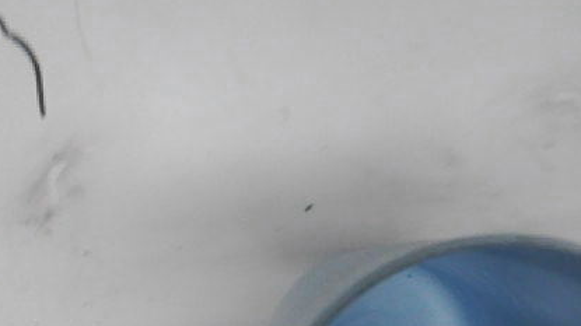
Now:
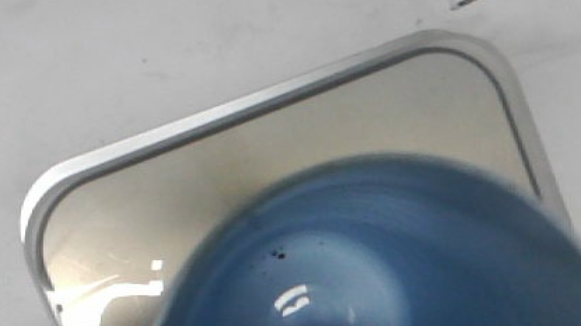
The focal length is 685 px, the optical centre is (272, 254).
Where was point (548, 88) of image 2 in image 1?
out of view
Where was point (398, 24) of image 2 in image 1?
out of view
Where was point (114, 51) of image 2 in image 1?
out of view
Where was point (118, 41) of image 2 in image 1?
out of view
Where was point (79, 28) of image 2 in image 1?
out of view
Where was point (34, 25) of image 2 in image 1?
out of view
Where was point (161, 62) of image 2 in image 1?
out of view
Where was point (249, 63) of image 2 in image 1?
out of view
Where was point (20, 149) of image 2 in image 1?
out of view
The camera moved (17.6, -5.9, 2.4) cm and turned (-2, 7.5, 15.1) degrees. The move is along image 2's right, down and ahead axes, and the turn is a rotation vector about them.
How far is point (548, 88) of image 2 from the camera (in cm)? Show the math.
Match in image 1: out of view, so can't triangulate
Depth ≈ 23.3 cm
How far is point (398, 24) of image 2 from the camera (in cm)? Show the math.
Match in image 1: out of view, so can't triangulate
Depth ≈ 22.6 cm
